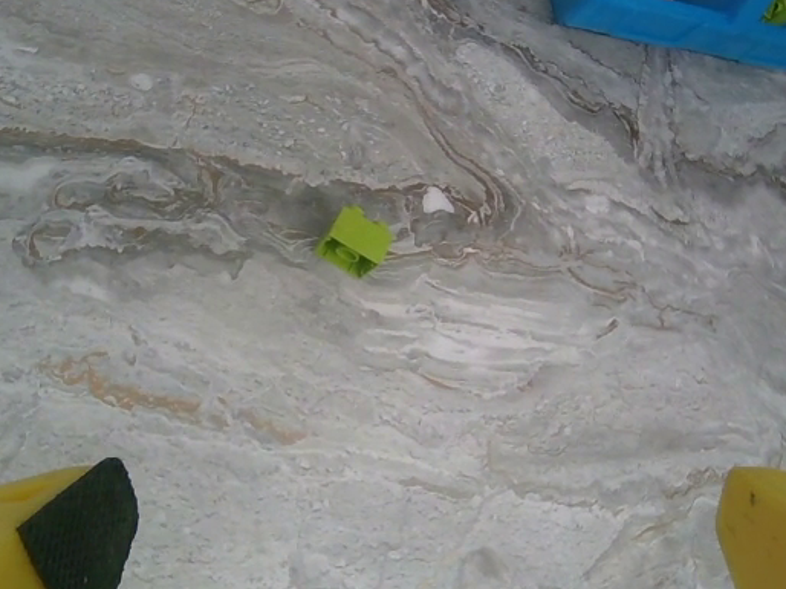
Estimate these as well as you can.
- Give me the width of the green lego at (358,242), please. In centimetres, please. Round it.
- 3 centimetres
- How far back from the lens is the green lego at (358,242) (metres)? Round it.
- 0.32 metres
